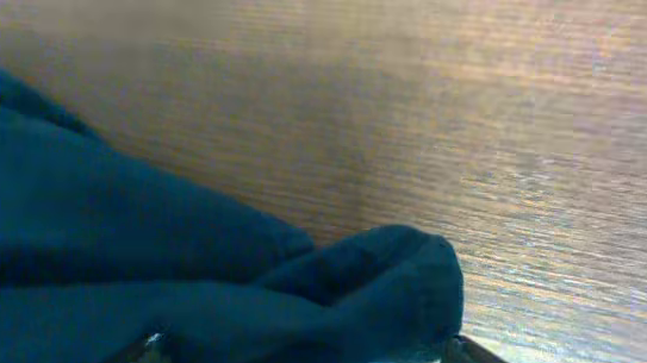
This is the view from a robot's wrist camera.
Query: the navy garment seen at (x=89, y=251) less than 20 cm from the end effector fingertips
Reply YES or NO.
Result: YES.
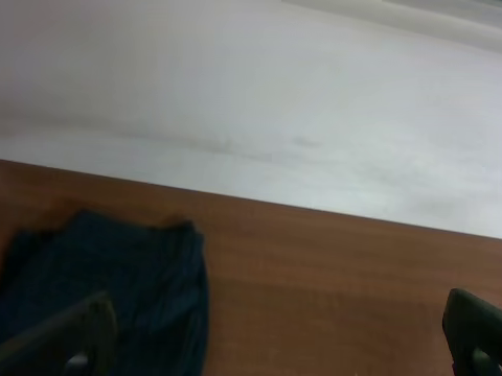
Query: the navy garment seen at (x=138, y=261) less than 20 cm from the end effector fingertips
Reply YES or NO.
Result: NO.
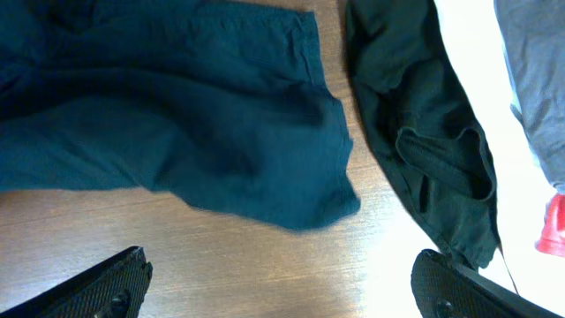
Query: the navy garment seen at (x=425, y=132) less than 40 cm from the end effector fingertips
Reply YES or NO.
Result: YES.
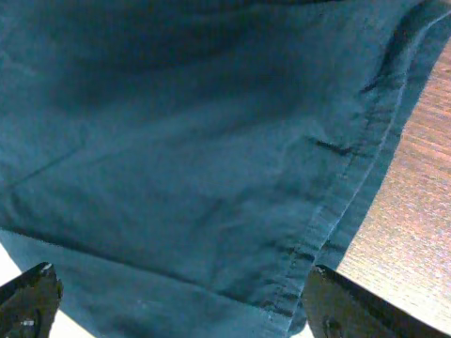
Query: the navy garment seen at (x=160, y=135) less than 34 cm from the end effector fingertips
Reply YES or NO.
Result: YES.
